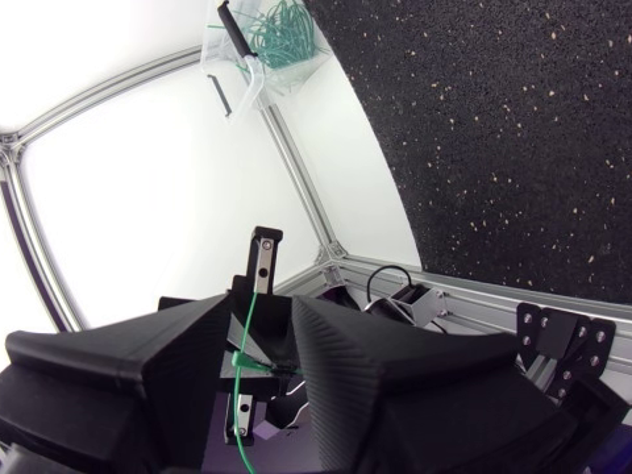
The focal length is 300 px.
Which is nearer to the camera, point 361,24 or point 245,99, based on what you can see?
point 361,24

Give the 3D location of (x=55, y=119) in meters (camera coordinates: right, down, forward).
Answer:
(-0.673, -0.312, 0.521)

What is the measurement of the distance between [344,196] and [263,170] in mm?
246

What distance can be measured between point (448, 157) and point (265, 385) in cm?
35.5

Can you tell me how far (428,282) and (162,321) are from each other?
506mm

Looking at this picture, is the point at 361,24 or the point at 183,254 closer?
the point at 361,24

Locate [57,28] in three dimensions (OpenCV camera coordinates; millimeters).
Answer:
(-459, -392, 289)

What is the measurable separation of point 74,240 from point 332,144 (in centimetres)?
70.3

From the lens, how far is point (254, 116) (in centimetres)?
78.1

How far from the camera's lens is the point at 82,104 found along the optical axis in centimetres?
55.1

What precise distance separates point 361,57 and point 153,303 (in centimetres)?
74.4

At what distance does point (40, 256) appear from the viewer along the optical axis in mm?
530

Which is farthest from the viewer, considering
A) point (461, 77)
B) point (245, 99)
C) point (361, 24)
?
point (245, 99)

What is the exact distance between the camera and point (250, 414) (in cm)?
18.1

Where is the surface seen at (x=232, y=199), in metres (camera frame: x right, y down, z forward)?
(-0.221, -0.100, 0.770)

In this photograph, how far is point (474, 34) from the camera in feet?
0.781

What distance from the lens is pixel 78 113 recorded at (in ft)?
1.865

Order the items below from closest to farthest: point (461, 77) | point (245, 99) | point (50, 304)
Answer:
point (461, 77) < point (245, 99) < point (50, 304)

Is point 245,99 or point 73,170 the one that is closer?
point 245,99

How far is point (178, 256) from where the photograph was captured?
2.365 feet

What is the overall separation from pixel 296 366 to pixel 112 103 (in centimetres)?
83.8

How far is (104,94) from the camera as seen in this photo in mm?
575

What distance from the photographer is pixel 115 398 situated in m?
0.034
